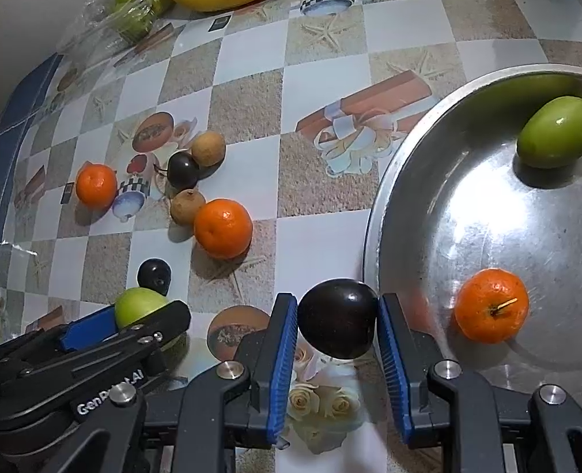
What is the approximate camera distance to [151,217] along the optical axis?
0.273 m

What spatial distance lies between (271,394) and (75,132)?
1.373 ft

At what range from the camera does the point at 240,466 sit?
0.193 meters

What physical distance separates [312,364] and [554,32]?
0.973 ft

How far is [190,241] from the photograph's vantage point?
0.251 metres

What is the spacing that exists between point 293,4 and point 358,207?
0.215 metres

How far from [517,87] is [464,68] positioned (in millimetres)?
52

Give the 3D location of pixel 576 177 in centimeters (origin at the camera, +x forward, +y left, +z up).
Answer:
(15.9, -17.0, 3.3)

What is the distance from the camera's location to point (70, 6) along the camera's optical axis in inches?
16.83

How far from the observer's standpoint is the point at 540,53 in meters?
0.182

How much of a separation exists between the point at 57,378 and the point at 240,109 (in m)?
0.225

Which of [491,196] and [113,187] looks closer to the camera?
[491,196]

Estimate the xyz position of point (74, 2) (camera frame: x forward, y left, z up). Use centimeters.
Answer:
(42.1, 39.0, 38.4)

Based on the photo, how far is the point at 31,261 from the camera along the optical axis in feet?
1.116

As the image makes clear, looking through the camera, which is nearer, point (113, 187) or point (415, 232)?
point (415, 232)

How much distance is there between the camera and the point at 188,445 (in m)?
0.056

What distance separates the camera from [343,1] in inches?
10.18

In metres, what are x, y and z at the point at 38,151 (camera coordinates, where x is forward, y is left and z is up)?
(0.395, 0.362, 0.110)

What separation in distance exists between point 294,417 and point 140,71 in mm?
366

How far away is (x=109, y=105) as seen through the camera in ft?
1.135

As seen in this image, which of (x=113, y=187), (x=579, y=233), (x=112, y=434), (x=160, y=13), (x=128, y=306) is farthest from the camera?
(x=160, y=13)

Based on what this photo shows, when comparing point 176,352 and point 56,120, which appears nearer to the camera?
point 176,352

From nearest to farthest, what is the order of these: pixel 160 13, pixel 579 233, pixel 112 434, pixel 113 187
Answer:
1. pixel 112 434
2. pixel 579 233
3. pixel 113 187
4. pixel 160 13
